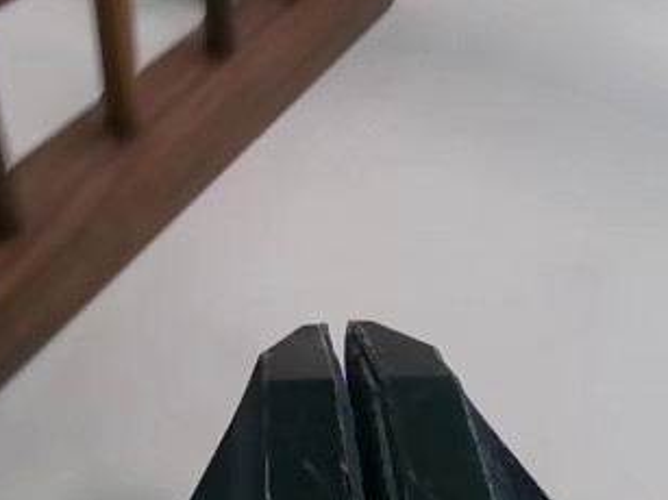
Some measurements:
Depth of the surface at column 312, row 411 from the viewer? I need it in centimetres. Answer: roughly 7.6 centimetres
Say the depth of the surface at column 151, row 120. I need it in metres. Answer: roughly 0.188 metres
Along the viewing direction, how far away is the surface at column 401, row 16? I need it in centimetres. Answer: roughly 26.2 centimetres
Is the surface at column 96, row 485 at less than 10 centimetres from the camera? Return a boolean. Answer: false
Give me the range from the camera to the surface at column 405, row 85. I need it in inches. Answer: roughly 9.2 inches
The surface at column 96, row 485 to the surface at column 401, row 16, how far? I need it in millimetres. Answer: roughly 176 millimetres
